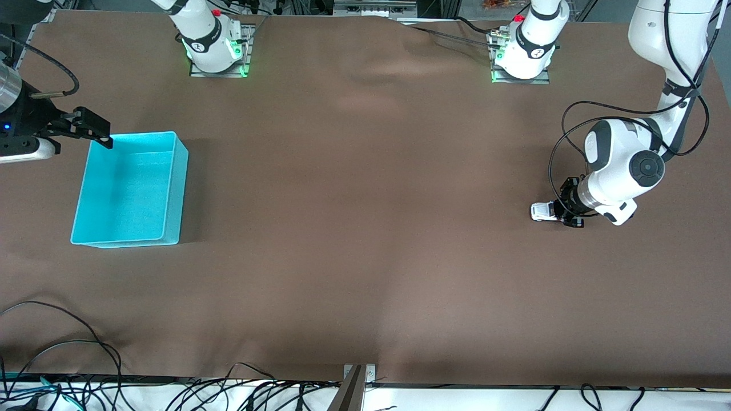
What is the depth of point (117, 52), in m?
1.285
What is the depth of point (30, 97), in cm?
53.6
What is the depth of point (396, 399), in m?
0.943
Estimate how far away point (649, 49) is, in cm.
66.0
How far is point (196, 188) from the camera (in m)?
1.121
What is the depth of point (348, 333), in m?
0.987
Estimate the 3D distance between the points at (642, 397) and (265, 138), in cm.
126.1
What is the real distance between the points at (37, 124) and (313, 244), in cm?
65.6
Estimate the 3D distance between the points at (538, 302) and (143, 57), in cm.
148.0
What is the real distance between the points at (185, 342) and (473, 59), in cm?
123.3
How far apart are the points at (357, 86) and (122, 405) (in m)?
1.101
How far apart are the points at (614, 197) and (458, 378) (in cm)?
56.8
